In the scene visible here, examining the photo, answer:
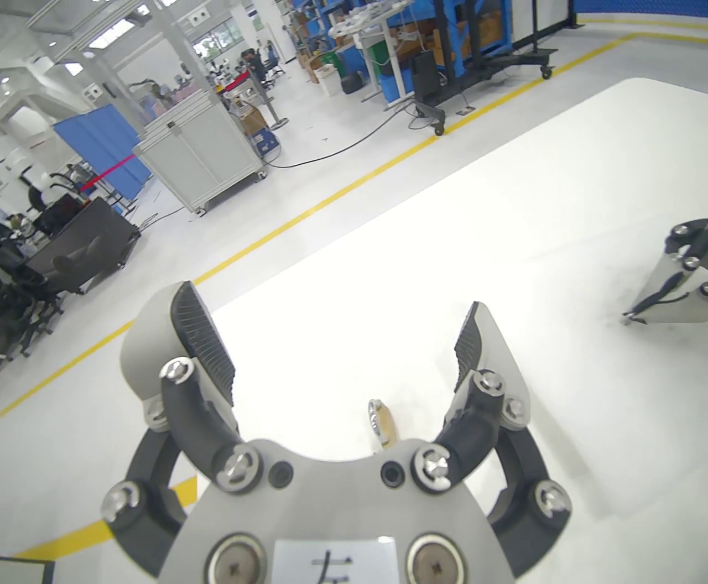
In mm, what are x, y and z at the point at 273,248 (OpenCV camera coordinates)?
(-533, -342, 1995)

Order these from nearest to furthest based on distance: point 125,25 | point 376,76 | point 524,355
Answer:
1. point 524,355
2. point 125,25
3. point 376,76

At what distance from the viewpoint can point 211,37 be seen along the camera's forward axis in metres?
5.35

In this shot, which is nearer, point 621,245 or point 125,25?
point 621,245

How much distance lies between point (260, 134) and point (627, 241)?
3.90 metres

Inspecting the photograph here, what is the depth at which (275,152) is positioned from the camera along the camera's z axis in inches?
131.95

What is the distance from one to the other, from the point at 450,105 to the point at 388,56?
40.24 inches

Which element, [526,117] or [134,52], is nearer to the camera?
[526,117]

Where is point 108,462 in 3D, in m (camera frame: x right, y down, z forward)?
(-1.349, 0.964, 1.400)

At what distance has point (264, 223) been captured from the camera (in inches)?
90.55

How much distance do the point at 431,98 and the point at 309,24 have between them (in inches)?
190.16

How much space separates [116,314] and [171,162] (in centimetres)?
162.8

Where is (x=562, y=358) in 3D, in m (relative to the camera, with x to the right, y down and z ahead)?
(0.217, 0.064, 0.253)

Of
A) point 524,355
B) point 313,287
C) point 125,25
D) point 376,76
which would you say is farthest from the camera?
point 376,76

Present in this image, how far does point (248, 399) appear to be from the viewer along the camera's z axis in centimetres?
37.8

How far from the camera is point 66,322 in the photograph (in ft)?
9.87

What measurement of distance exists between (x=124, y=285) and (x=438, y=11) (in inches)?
149.13

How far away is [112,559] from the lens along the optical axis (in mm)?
1044

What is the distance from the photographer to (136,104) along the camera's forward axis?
7.730ft

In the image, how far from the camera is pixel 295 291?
473mm

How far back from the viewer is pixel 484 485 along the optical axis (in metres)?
0.21

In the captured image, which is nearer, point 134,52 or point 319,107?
point 134,52

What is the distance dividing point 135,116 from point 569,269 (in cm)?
348.8
